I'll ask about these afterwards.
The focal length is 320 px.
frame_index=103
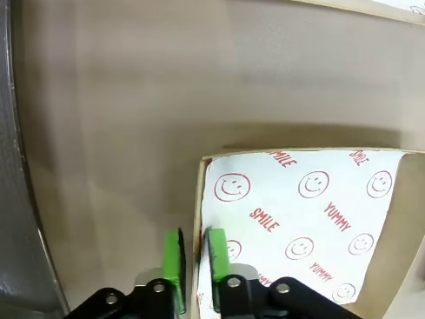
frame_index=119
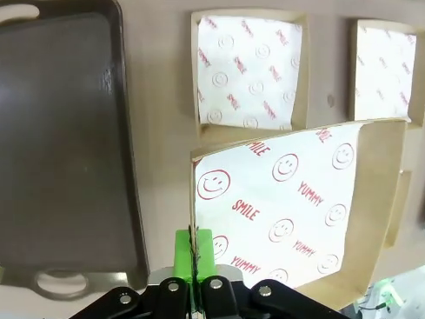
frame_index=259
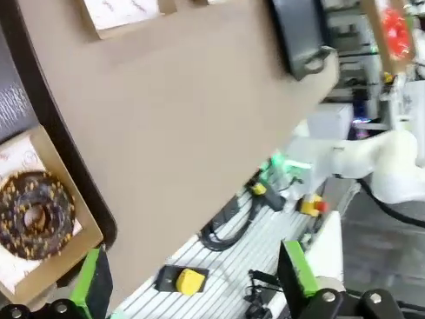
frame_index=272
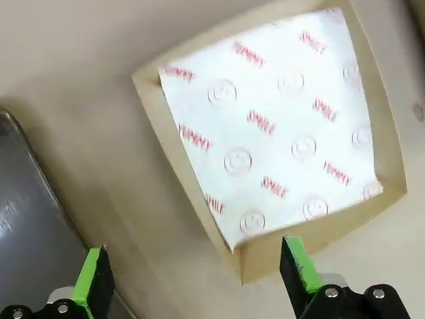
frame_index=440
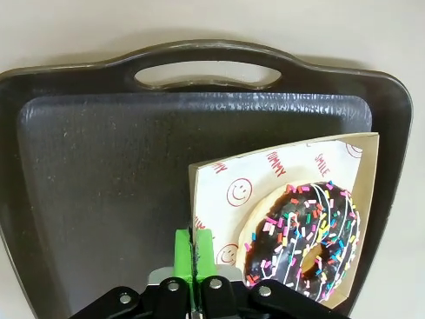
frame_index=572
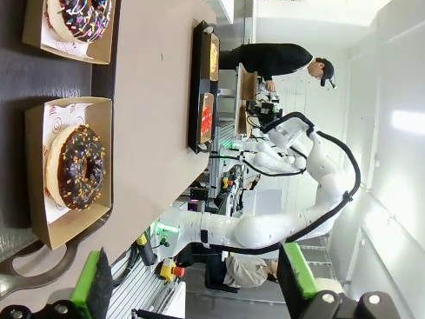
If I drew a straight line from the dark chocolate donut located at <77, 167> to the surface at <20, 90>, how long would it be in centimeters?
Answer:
9.9 cm
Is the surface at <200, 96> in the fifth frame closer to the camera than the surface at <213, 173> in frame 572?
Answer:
yes
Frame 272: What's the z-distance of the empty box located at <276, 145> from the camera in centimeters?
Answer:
20.1 cm
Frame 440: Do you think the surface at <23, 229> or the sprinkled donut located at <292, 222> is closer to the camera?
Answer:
the sprinkled donut located at <292, 222>
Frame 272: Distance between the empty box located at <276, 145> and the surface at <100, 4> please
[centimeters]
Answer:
14.5 cm
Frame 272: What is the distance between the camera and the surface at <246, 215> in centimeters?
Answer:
21.1 cm
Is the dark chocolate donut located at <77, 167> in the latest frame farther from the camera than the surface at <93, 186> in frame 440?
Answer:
yes
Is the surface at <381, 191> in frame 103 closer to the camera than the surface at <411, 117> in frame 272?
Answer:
yes
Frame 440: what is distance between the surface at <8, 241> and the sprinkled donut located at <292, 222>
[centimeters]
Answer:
19.0 cm
